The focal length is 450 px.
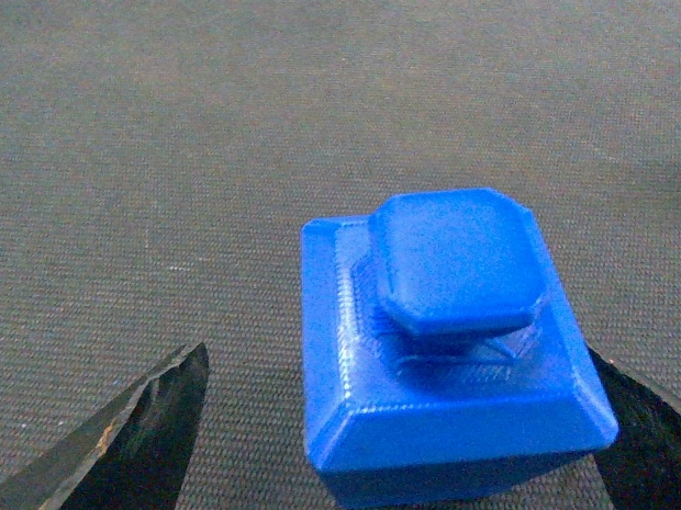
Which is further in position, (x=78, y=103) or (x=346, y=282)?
(x=78, y=103)

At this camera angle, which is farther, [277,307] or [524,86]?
[524,86]

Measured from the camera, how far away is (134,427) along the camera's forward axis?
0.074 meters

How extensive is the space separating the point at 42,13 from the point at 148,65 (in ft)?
0.320

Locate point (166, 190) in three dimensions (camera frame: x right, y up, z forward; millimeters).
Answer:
(-74, 28, 191)

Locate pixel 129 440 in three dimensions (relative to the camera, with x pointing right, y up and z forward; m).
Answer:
(-0.035, -0.031, 0.073)

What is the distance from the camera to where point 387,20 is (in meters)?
0.271

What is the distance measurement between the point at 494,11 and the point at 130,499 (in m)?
0.312

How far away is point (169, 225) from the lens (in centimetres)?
18.1

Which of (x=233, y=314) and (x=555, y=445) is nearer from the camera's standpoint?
(x=555, y=445)

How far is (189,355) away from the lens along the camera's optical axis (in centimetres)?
9.5

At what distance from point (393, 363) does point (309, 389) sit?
0.014 m

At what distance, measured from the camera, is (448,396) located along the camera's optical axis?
6.1 centimetres

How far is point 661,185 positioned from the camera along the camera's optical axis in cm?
18.0

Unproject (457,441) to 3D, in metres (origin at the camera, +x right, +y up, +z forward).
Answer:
(0.017, -0.027, 0.063)

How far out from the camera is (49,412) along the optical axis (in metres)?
0.132

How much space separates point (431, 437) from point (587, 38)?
0.275 metres

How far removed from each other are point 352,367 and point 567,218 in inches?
5.76

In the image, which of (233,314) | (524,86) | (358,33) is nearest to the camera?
(233,314)

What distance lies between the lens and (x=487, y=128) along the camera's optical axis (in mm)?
206

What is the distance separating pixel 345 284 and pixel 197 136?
0.534ft

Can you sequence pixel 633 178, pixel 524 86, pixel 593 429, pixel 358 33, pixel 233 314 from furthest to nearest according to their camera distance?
pixel 358 33, pixel 524 86, pixel 633 178, pixel 233 314, pixel 593 429

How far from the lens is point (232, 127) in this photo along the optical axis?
213 millimetres
